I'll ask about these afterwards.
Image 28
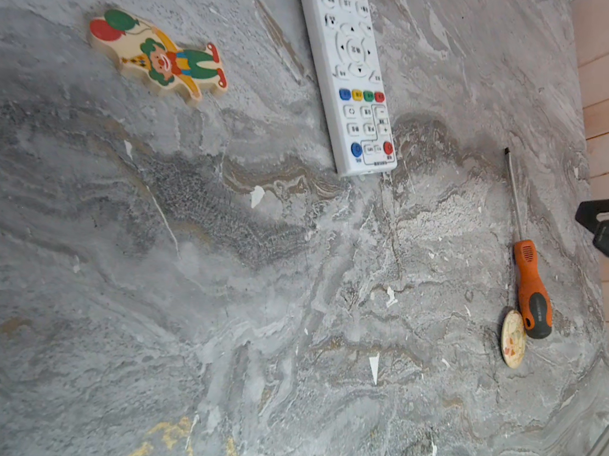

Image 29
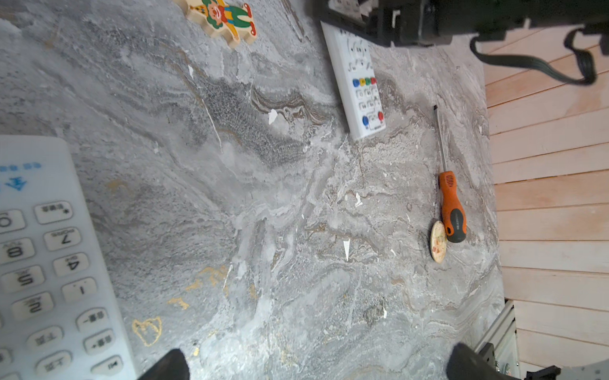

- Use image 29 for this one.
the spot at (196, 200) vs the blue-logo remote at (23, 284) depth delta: 66 millimeters.
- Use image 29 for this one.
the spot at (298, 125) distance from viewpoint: 233 millimeters.
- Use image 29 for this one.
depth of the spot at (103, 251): 139 millimeters.
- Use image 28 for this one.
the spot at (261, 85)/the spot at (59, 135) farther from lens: The spot at (261, 85).
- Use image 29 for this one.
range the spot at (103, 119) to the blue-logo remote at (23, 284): 80 millimeters.
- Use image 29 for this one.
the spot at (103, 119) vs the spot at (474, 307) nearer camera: The spot at (103, 119).
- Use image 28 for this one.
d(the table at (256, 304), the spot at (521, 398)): 324 millimeters.
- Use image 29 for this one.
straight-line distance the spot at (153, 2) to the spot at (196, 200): 111 millimeters.
